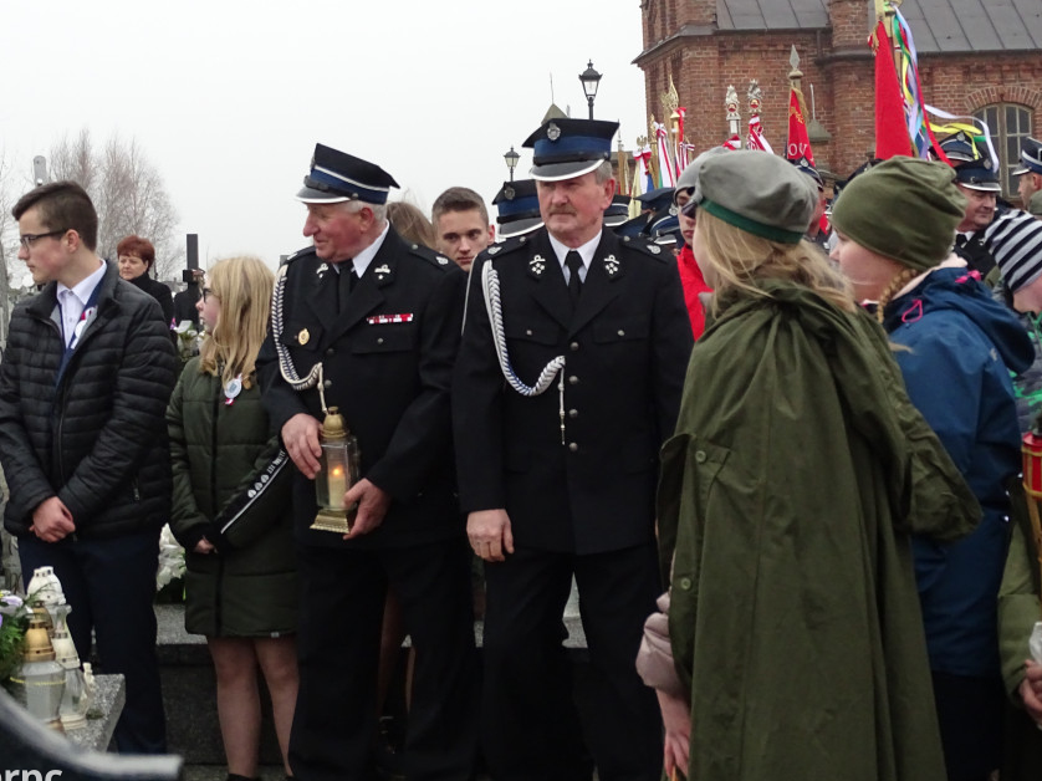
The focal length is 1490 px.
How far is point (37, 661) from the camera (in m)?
3.770
